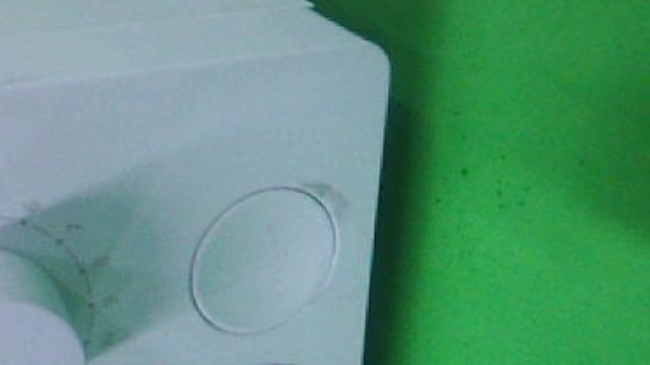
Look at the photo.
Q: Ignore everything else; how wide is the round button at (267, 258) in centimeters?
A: ~3.4 cm.
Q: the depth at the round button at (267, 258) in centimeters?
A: ~17.9 cm.
